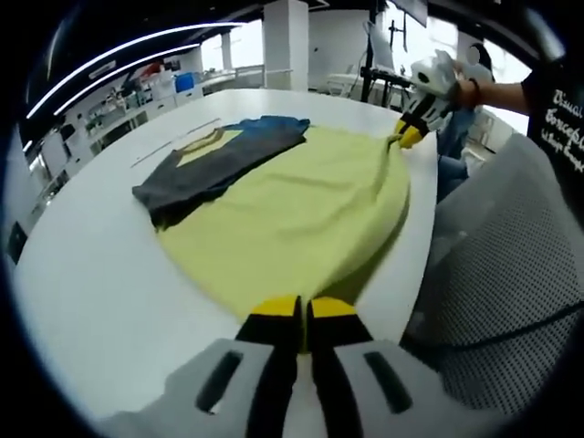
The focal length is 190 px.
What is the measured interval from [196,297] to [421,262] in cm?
21.9

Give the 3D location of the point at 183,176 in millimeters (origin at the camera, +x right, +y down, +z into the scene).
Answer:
(-189, -63, 267)

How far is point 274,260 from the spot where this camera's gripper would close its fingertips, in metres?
0.051

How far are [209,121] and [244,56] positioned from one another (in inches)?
229.93

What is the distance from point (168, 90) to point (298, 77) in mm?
3077

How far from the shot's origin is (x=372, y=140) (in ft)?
1.154

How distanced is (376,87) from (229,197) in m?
2.076

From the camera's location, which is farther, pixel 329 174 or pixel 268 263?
pixel 329 174

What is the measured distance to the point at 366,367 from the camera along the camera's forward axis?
4.7 cm

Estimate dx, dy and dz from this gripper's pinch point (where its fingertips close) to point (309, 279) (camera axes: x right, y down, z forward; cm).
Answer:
(1.0, -0.1, 1.8)

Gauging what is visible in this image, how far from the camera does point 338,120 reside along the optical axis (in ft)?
1.450

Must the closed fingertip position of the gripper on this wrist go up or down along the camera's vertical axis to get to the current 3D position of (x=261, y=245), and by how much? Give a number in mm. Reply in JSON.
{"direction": "up", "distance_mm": 21}

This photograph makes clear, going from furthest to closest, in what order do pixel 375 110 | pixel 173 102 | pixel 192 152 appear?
pixel 173 102 → pixel 375 110 → pixel 192 152

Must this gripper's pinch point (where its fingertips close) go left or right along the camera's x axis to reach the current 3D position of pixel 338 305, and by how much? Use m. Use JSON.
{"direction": "right", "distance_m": 0.023}

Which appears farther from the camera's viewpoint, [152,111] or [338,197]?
[152,111]

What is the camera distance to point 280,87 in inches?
130.23

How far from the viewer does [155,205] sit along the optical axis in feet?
0.658

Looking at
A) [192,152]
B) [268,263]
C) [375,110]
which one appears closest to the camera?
[268,263]

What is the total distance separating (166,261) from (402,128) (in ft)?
1.337

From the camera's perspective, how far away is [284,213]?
0.689ft

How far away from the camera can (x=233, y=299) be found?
0.144 m

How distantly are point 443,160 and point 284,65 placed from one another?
4.140m

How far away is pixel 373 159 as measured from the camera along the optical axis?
29.0 cm

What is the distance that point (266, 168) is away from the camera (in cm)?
27.9

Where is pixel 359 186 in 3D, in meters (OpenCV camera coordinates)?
(0.073, -0.036, 0.229)

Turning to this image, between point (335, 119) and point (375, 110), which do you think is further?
point (375, 110)

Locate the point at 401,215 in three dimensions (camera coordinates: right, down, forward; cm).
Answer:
(12.2, 0.0, 21.1)
